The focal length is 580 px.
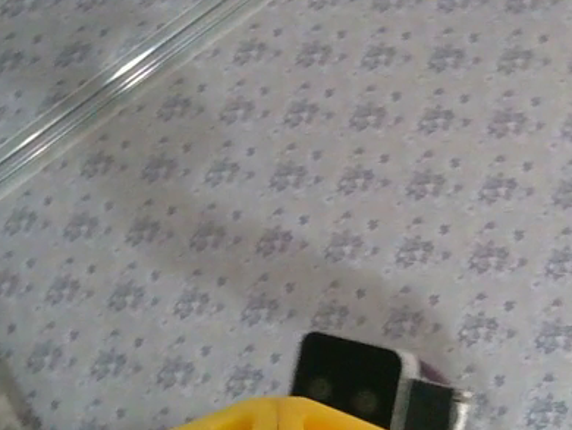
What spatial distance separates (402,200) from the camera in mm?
731

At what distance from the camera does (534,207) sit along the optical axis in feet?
2.339

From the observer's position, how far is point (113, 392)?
709mm

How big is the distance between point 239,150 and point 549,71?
0.414 meters

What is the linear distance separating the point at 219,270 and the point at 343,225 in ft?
0.552

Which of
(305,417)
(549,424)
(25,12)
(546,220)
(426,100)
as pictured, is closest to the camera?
(305,417)

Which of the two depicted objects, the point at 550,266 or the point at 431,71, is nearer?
the point at 550,266

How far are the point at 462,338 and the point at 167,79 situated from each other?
0.514 meters

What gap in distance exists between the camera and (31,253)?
76.1 centimetres

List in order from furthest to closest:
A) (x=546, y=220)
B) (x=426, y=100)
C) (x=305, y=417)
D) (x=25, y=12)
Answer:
(x=426, y=100), (x=546, y=220), (x=25, y=12), (x=305, y=417)

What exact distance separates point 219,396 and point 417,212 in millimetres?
334

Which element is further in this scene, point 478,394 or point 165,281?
point 165,281

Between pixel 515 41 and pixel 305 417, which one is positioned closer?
pixel 305 417

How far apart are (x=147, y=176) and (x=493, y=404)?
514 mm

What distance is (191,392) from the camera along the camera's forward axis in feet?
2.298

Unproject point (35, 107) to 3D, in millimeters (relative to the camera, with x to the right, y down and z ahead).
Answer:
(-330, -141, 745)

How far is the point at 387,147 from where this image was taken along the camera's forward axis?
2.454 ft

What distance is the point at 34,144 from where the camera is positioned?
0.770 meters

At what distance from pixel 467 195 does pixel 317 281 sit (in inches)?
8.45

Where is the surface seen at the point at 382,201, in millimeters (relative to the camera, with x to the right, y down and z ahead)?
(121, -17, 733)

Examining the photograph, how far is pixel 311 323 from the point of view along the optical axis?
2.319 ft

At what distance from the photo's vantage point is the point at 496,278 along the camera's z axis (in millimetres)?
698

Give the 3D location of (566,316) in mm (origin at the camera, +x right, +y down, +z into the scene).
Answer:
(329, 119, 681)
